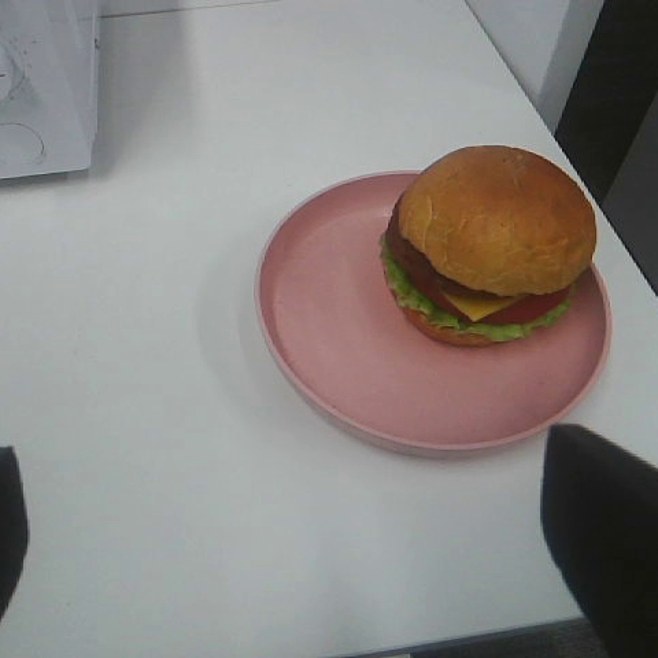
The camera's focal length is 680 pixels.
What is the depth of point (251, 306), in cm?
44.0
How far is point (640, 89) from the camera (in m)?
1.278
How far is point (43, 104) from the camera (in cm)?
45.7
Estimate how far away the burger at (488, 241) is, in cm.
37.3
